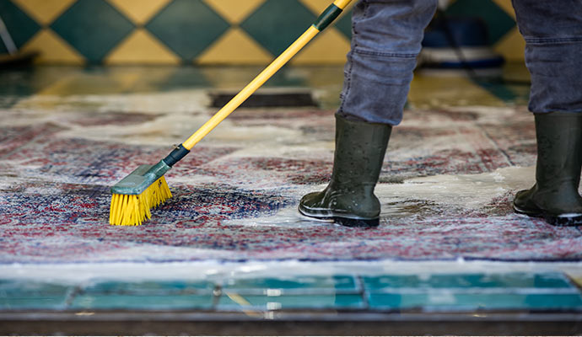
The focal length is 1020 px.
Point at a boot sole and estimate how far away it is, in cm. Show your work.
Position in the image: (344, 220)
Endpoints: (299, 212), (379, 225)
Size in pixels = √((379 - 299)² + (225 - 212)²) = 81 px
Real size ≈ 22.3 cm
Depth = focal length × real size / size in pixels = 1020 × 22.3 / 81 = 280.8 cm
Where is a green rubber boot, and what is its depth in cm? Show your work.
Position in the image: (352, 176)
Endpoints: (336, 222), (369, 123)
Size in pixels = √((369 - 336)² + (222 - 123)²) = 104 px
Real size ≈ 29.1 cm
Depth = focal length × real size / size in pixels = 1020 × 29.1 / 104 = 285.4 cm
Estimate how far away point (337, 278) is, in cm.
255.7
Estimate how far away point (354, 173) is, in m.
2.826
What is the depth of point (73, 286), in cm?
253.3
